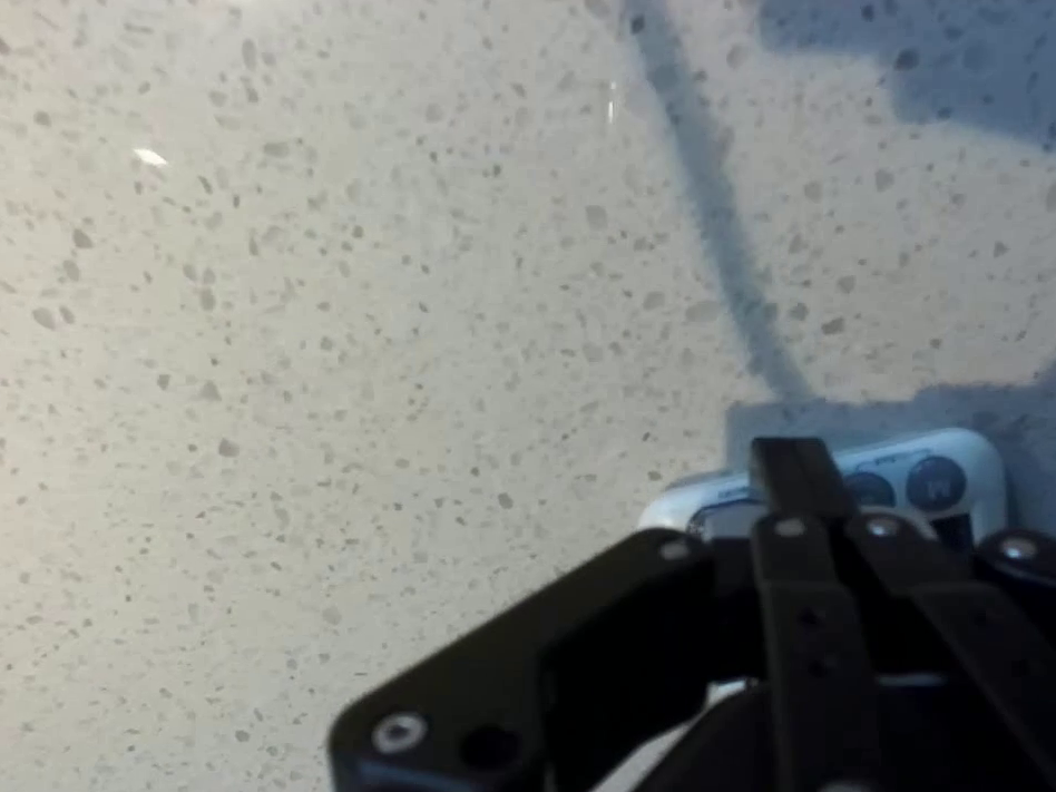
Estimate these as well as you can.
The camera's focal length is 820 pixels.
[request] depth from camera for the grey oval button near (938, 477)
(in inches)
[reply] 7.0in
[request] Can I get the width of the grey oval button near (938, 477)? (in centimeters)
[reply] 1.3cm
